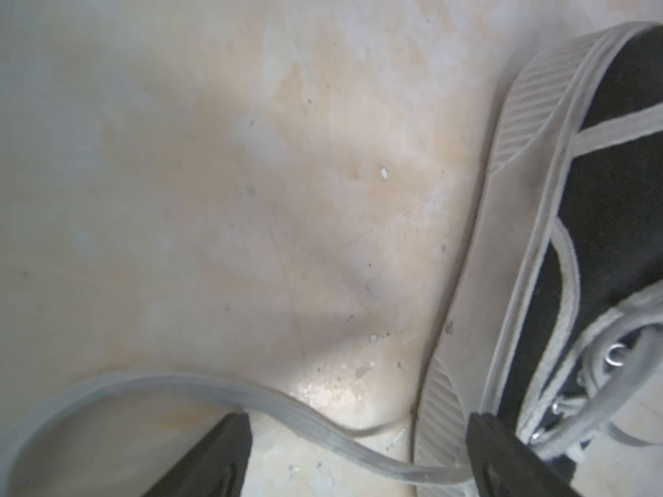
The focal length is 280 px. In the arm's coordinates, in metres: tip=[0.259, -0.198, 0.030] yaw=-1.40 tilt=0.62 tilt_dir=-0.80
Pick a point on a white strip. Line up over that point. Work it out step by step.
White strip: pixel (657, 118)
Spot straight below the gripper: (329, 394)
Offset right in the picture ~ 0.092 m
Offset up in the picture ~ 0.095 m
Picture right, in the arm's axes = (cos(yaw), sin(yaw)) = (cos(-1.40), sin(-1.40)) = (0.170, -0.985)
Picture up, in the arm's axes = (-sin(yaw), cos(yaw)) = (0.985, 0.170)
Move = offset right * picture right + offset up * picture up = 0.092 * (0.170, -0.985) + 0.095 * (0.985, 0.170) = (0.109, -0.074) m
Target = tip + move = (0.259, -0.198) + (0.109, -0.074) = (0.368, -0.272) m
Distance to move = sqrt(0.109**2 + (-0.074)**2) = 0.132 m
Lined up to begin with (within 0.02 m)? 0.132 >= 0.02, so no
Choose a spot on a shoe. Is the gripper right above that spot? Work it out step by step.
Shoe: pixel (588, 304)
Spot straight below the gripper: (329, 394)
Offset right in the picture ~ 0.075 m
Offset up in the picture ~ 0.036 m
Picture right, in the arm's axes = (cos(yaw), sin(yaw)) = (cos(-1.40), sin(-1.40)) = (0.170, -0.985)
Picture up, in the arm's axes = (-sin(yaw), cos(yaw)) = (0.985, 0.170)
Move = offset right * picture right + offset up * picture up = 0.075 * (0.170, -0.985) + 0.036 * (0.985, 0.170) = (0.048, -0.068) m
Target = tip + move = (0.259, -0.198) + (0.048, -0.068) = (0.307, -0.266) m
Distance to move = sqrt(0.048**2 + (-0.068)**2) = 0.083 m
Lined up (within 0.02 m)? 0.083 >= 0.02, so no
